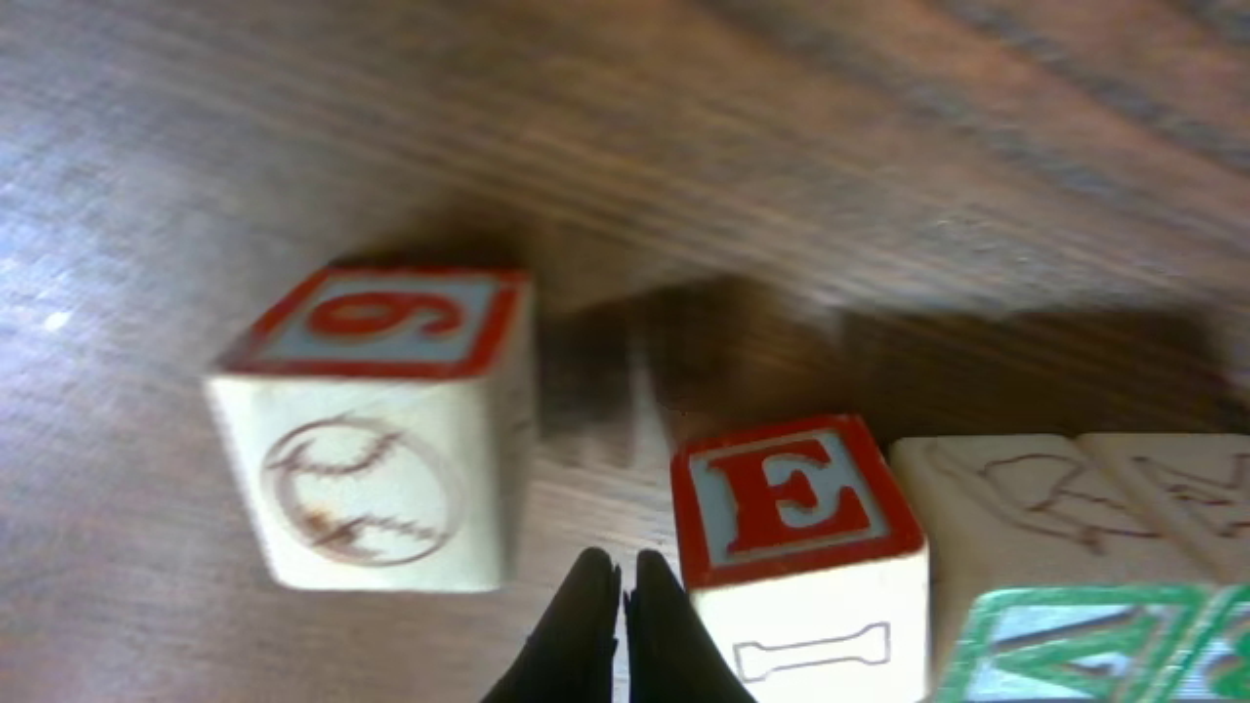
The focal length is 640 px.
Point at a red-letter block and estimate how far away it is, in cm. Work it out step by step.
Location: (801, 539)
Opposite edges: (687, 580), (927, 552)
Apparent size = √((927 - 687)² + (580 - 552)²) = 242 px
Physical size ≈ 3.0 cm
Distance from the camera = focal length × physical size / apparent size = 640 × 3.0 / 242 = 7.9 cm
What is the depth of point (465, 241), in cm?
8.6
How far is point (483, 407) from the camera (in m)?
0.068
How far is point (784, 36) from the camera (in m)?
0.075
